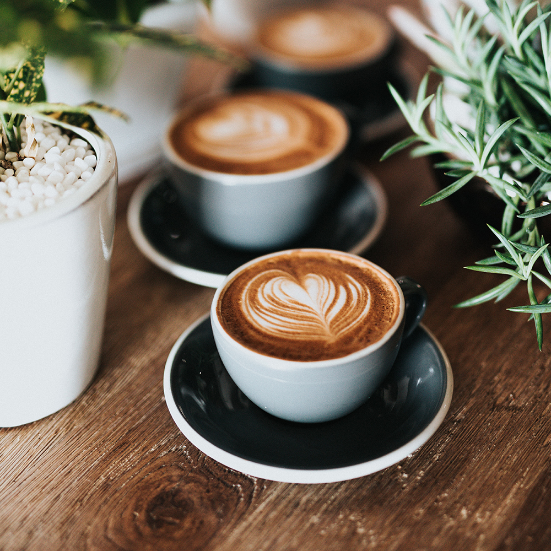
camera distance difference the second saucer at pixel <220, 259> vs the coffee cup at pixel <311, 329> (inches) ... 5
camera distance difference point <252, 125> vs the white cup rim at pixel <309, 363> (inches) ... 7
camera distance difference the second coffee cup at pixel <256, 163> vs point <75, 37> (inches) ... 6
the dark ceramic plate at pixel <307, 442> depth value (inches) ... 16
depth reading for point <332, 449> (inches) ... 15
